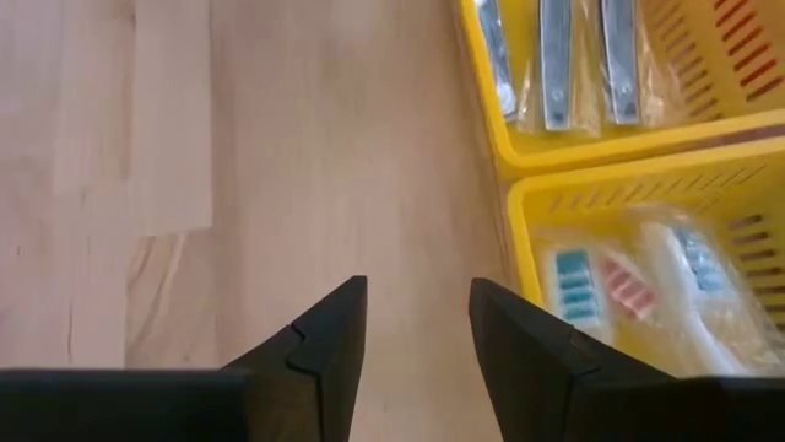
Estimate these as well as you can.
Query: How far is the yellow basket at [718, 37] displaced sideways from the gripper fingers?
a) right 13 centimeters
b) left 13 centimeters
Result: a) right 13 centimeters
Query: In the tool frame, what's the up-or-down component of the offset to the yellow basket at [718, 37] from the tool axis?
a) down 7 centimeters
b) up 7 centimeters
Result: b) up 7 centimeters
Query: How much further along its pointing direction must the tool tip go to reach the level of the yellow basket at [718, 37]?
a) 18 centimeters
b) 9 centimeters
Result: b) 9 centimeters
